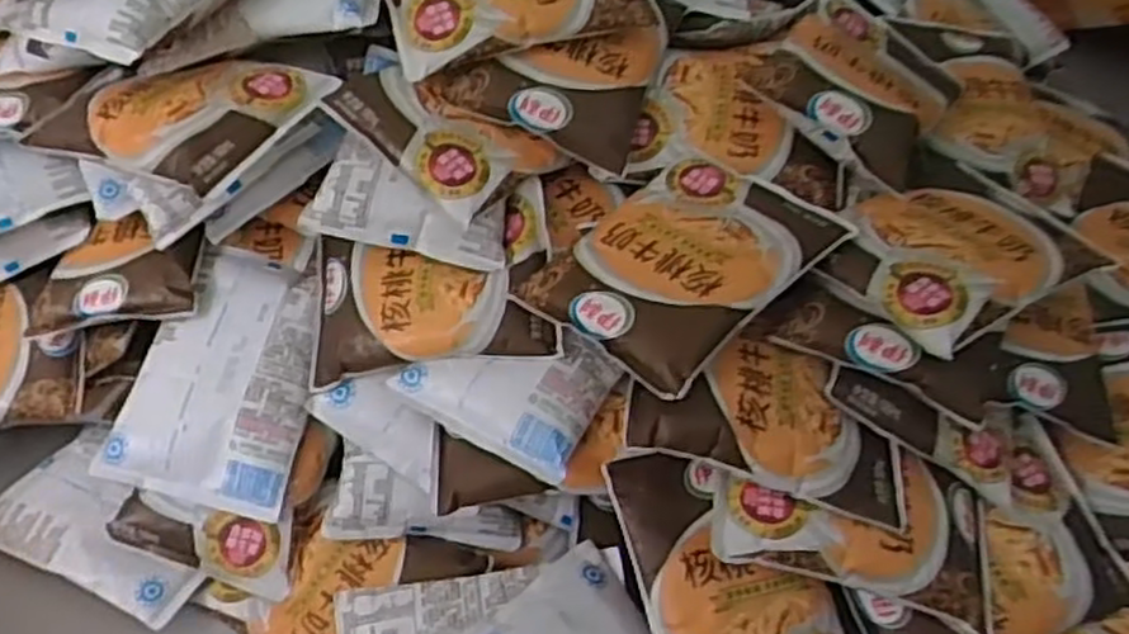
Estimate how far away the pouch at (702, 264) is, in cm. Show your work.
Edges: (511, 292), (851, 227)
Real size ≈ 16.1 cm
Size in the image = √((851 − 511)² + (292 − 227)²) = 346 px
Focal length ≈ 940 px
Depth = focal length × real size ÷ size in the image = 940 × 16.1 ÷ 346 = 43.7 cm
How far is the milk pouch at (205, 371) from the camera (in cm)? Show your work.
Edges: (253, 258), (182, 500)
Real size ≈ 12.9 cm
Size in the image = √((253 − 182)² + (500 − 258)²) = 252 px
Depth = focal length × real size ÷ size in the image = 940 × 12.9 ÷ 252 = 48.1 cm
